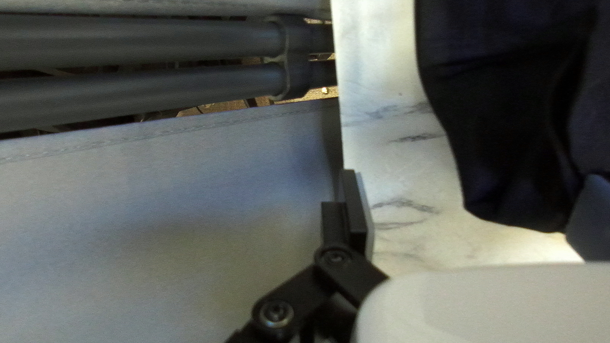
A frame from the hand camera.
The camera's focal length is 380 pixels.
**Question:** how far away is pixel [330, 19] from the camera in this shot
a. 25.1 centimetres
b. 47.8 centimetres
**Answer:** a.

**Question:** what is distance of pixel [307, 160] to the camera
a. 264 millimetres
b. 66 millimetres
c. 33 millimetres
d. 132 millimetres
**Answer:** a.

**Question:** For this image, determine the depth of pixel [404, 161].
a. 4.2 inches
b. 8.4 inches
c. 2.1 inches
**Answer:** b.

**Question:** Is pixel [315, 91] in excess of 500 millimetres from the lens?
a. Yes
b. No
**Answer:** b.

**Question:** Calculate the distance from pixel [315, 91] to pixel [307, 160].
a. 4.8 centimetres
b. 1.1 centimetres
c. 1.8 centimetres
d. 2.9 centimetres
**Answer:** a.

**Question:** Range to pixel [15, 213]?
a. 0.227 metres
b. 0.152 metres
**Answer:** b.

